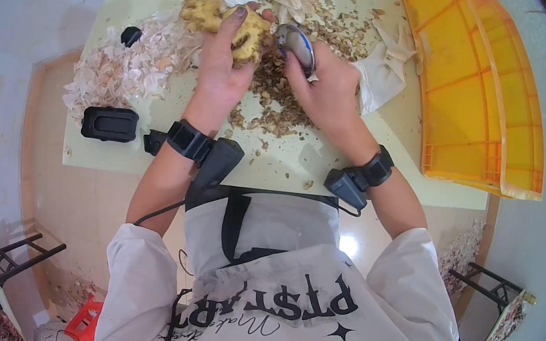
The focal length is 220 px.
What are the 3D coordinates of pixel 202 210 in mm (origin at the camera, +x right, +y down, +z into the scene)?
(-155, 89, 466)

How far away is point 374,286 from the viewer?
0.268 meters

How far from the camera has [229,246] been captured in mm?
395

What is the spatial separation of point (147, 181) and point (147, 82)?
157 mm

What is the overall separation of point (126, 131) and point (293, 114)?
0.846 ft

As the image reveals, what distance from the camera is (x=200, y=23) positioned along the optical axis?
205 mm

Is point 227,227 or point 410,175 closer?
point 410,175

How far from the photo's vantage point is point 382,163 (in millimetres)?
261

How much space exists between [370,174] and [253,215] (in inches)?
10.23

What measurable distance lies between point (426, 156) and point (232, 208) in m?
0.396

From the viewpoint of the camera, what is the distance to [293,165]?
1.047ft

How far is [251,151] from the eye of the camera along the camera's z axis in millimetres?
314

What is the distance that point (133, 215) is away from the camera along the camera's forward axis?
259 millimetres

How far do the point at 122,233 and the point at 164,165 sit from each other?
0.388 ft

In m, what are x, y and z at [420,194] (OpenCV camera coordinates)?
(0.274, 0.041, 0.339)

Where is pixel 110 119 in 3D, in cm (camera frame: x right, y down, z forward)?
(-25.6, -8.6, 27.7)

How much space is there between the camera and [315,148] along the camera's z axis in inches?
12.64

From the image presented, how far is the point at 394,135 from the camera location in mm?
332

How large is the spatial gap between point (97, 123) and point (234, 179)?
25.6 centimetres
